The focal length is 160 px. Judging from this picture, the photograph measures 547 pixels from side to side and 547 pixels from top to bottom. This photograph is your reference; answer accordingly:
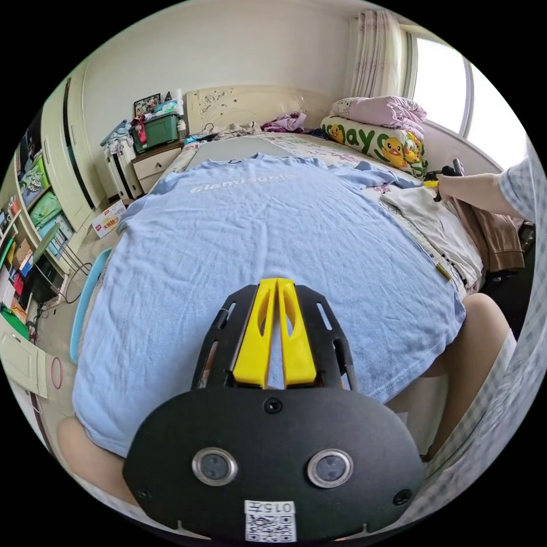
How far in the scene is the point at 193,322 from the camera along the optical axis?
0.160 meters

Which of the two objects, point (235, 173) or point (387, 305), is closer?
point (387, 305)

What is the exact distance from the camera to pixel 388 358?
13.9 centimetres

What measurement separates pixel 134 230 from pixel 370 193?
2.095 feet

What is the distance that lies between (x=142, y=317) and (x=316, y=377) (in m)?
0.204

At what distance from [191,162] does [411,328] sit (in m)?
0.896

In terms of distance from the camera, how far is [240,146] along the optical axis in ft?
2.575

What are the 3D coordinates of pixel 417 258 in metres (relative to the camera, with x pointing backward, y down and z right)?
(-0.243, -0.031, 0.282)

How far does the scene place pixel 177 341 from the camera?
0.477 feet

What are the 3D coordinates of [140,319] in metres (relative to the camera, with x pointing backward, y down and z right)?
(-0.155, 0.054, -0.162)

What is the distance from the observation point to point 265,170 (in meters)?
0.446

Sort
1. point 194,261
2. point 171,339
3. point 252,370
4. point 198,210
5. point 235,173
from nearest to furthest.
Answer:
point 252,370, point 171,339, point 194,261, point 198,210, point 235,173

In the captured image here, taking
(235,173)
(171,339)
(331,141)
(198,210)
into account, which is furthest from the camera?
(331,141)

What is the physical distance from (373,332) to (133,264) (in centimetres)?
35.6

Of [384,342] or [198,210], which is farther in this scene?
[198,210]

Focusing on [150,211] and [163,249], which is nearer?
[163,249]

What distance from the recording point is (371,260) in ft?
0.748

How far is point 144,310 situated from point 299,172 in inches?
20.31

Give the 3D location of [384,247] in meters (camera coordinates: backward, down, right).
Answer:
(-0.252, -0.048, 0.199)

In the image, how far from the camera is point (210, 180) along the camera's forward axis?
1.335ft

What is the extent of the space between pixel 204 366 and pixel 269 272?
0.500ft

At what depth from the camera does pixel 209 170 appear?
1.520 feet

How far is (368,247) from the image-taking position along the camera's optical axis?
0.247 m
